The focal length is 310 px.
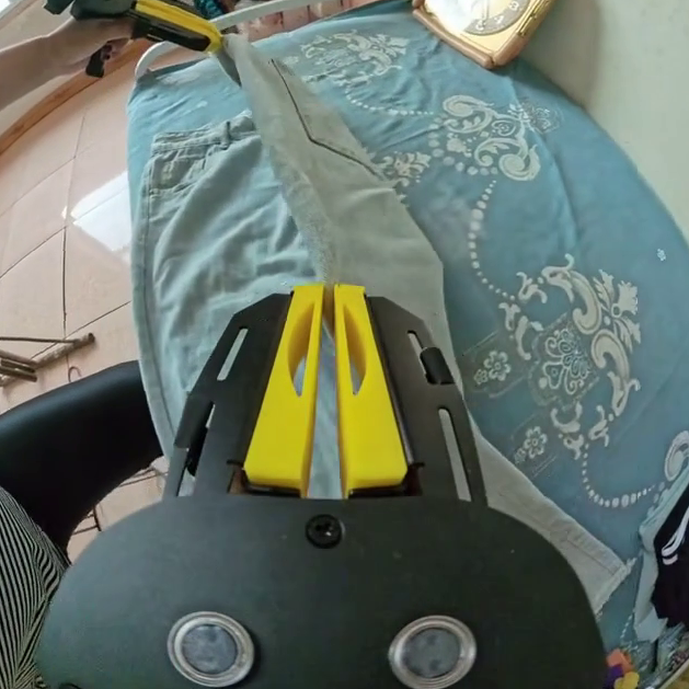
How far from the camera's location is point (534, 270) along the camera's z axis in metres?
0.417

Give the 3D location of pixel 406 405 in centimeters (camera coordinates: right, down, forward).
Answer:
(1.6, 1.6, 7.8)

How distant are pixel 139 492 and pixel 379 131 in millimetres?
1318

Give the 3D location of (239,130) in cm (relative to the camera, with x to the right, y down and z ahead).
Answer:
(-19.4, -38.8, 46.1)

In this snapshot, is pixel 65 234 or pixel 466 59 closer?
pixel 466 59

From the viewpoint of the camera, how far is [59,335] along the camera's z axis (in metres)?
1.019

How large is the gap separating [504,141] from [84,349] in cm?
155.8

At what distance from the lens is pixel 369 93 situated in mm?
505

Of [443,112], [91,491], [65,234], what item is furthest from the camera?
[65,234]

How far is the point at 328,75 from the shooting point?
20.61 inches

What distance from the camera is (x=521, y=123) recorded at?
474 millimetres

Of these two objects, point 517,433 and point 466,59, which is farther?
point 466,59

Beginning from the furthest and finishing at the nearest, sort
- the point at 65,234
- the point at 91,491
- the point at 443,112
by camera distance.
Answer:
the point at 65,234 > the point at 443,112 > the point at 91,491

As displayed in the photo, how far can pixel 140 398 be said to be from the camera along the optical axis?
1.258 feet

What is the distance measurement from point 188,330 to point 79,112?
8.887ft

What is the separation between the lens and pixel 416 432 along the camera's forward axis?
0.240ft

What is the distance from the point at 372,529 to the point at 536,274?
484 mm

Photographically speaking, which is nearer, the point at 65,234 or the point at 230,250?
the point at 230,250

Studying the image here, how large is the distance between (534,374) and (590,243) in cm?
26.7

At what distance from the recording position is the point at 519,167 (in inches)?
17.92

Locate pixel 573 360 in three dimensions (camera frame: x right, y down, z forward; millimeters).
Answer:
(337, 36, 389)

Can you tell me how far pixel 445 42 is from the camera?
54.3cm

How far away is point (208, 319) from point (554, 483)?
1.748 ft
